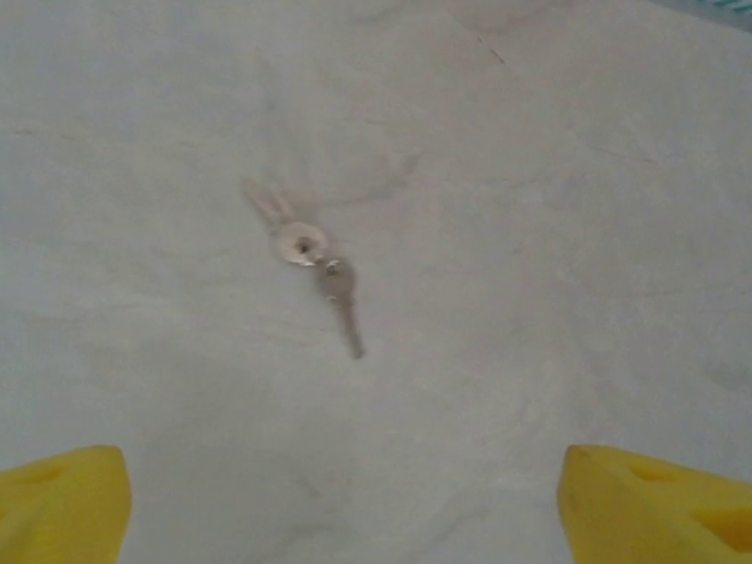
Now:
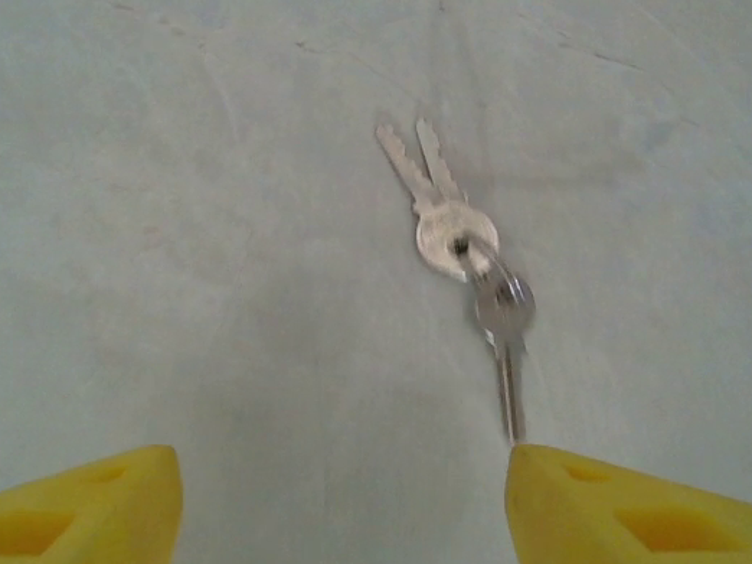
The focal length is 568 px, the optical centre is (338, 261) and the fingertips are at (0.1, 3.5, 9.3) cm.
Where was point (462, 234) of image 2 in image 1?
[302, 240]
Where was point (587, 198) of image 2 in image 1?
[376, 206]
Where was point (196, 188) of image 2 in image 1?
[137, 239]
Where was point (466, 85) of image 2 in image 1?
[292, 151]
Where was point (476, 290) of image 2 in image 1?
[316, 271]
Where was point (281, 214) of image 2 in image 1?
[191, 246]
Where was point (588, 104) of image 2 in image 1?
[367, 151]
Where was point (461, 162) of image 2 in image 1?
[297, 197]
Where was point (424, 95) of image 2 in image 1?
[267, 161]
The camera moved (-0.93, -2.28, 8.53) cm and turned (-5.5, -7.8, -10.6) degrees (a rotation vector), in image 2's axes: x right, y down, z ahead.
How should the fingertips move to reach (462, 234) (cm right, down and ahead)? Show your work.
In image 1: (302, 240)
Lens distortion: small
With the camera's turn undone = (302, 240) rotated by (5.5, 7.8, 10.6) degrees = (389, 186)
Shift in x = 389 - 462 = -73 px
Pixels from centre = 389 - 338 = 51 px
Depth = (focal length * move right - pixels from centre * move ahead) / shift = (568 * (-0.93) - 51 * 8.53) / (-73) = (-528.24 - 435.03) / (-73) = -963.27 / (-73) = 13.2 cm
Right of the camera = (x - centre x) * depth / focal length = (462 - 338) * 13.2 / 568 = 2.9 cm
Down from the camera = (y - centre y) * depth / focal length = (234 - 261) * 13.2 / 568 = -0.6 cm
Offset = (right, down, depth) - fingertips = (2.9, -0.6, 13.2) - (0.1, 3.5, 9.3) = (2.8, -4.1, 3.9) cm
Would closing now pinch that exact spot? no
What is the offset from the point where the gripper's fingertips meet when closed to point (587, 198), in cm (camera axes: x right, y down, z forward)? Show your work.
In image 1: (376, 206)
Lens distortion: small
With the camera's turn undone = (376, 206) rotated by (5.5, 7.8, 10.6) degrees = (471, 164)
Shift in x = 471 - 587 = -116 px
Pixels from centre = 471 - 338 = 133 px
Depth = (focal length * move right - pixels from centre * move ahead) / shift = (568 * (-0.93) - 133 * 8.53) / (-116) = (-528.24 - 1134.49) / (-116) = -1662.73 / (-116) = 14.3 cm
Right of the camera = (x - centre x) * depth / focal length = (587 - 338) * 14.3 / 568 = 6.3 cm
Down from the camera = (y - centre y) * depth / focal length = (198 - 261) * 14.3 / 568 = -1.6 cm
Offset = (right, down, depth) - fingertips = (6.3, -1.6, 14.3) - (0.1, 3.5, 9.3) = (6.2, -5.1, 5.0) cm
Would closing now pinch that exact spot? no
